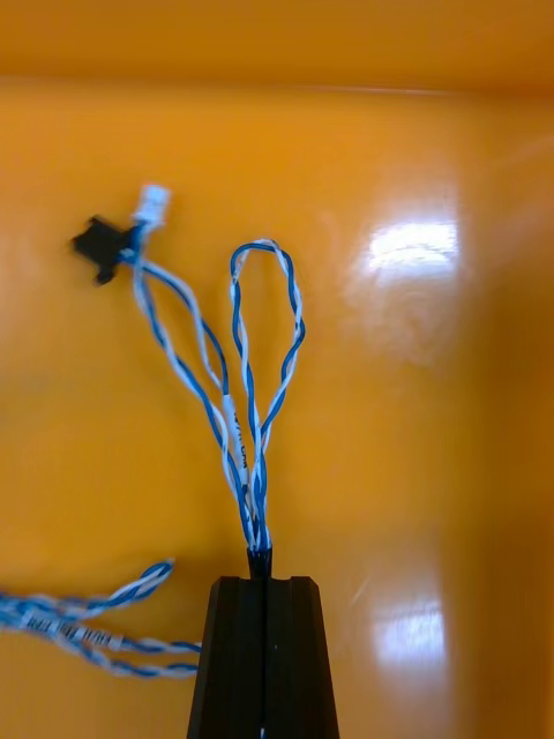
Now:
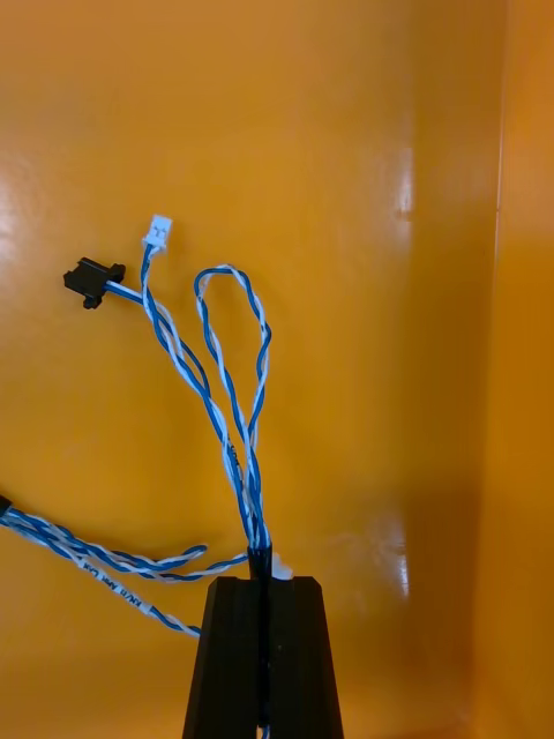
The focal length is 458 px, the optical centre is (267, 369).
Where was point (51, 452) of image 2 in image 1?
[121, 723]
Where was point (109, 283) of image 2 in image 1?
moved
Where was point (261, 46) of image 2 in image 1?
[351, 325]
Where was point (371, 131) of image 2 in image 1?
[448, 395]
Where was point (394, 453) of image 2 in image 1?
[461, 683]
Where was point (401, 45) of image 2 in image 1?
[476, 320]
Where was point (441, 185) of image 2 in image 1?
[508, 438]
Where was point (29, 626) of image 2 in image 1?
out of view
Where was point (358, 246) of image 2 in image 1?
[433, 498]
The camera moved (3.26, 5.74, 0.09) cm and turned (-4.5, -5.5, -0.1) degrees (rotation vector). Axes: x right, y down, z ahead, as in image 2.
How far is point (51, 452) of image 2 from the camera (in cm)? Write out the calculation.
Match in image 1: (121, 723)
Lens distortion: too large to triangulate
Depth by eye: about 12.2 cm
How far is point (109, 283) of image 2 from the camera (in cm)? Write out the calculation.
Match in image 1: it moved, so can't triangulate
Depth by eye: about 11.2 cm
